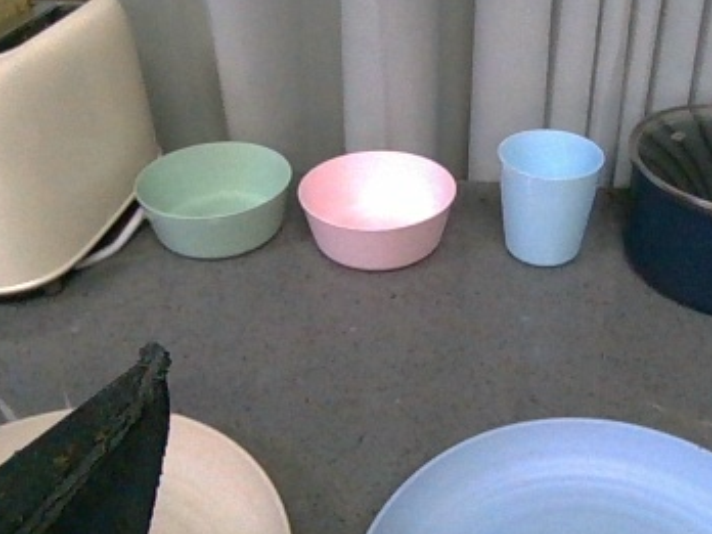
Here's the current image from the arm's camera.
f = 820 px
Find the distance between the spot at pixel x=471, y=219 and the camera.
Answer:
About 25.5 in from the camera.
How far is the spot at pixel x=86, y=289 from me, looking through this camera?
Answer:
About 23.5 in.
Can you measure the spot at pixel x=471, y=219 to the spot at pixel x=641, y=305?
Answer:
Roughly 6.1 in in a straight line.
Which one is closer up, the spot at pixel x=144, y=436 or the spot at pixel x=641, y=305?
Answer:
Should be the spot at pixel x=144, y=436.
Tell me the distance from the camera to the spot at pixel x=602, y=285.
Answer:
Close to 22.5 in.
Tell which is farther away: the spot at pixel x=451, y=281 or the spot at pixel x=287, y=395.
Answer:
The spot at pixel x=451, y=281 is the farther one.
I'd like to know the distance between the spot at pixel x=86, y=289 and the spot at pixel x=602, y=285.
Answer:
About 14.4 in apart.
